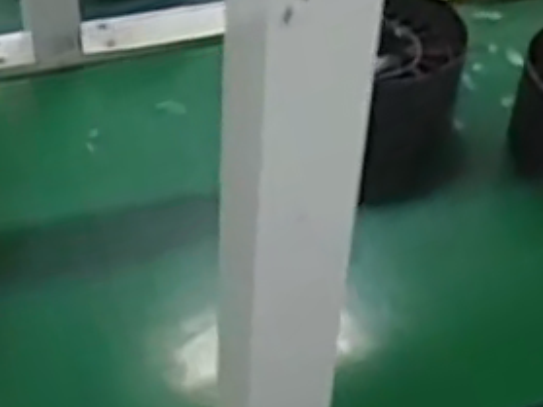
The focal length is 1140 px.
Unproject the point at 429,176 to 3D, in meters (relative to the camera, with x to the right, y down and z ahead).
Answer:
(0.107, -0.018, 0.785)

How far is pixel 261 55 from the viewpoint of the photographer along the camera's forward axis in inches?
14.23

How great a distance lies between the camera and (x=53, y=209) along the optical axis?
0.750 meters

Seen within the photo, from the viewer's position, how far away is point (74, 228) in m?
0.750

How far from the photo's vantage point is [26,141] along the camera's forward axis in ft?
2.693

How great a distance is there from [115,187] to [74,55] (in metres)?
0.159

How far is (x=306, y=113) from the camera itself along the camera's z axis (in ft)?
1.235

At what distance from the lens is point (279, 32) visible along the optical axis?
1.156 feet

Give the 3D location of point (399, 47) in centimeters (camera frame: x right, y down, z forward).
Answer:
(9.1, -11.0, 82.8)

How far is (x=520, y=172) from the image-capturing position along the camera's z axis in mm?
781

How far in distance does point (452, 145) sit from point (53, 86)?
30.8cm

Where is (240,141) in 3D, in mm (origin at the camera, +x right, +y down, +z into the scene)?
(-11, -21, 396)

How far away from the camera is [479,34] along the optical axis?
3.214 ft

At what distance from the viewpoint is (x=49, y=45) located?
86.7 centimetres
